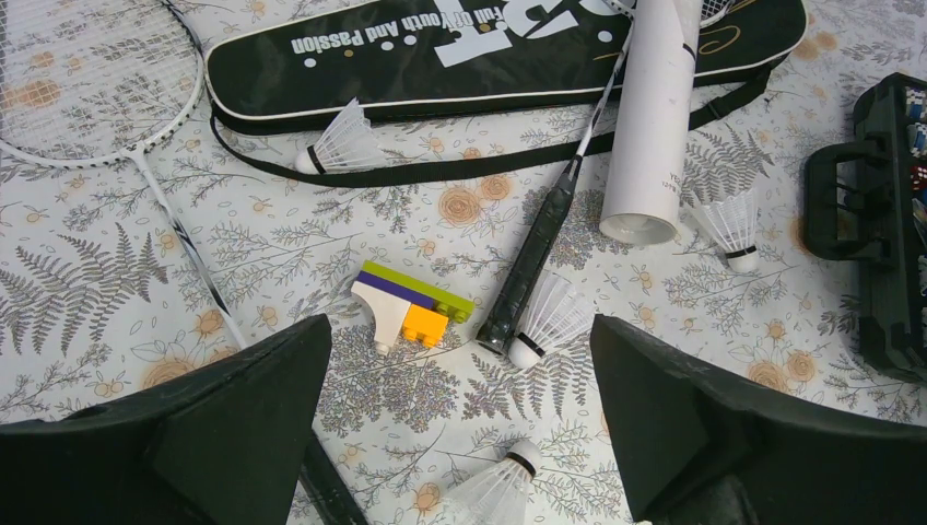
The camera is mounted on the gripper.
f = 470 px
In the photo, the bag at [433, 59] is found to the left of the gripper.
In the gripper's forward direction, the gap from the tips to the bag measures 38 cm.
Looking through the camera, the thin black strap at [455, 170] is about 45 cm away.
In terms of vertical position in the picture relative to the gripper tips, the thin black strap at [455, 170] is further up.
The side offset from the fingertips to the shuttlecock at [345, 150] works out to 10 cm left.
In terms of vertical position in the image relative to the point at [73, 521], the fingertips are further up.
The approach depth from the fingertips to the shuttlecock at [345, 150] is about 26 cm.
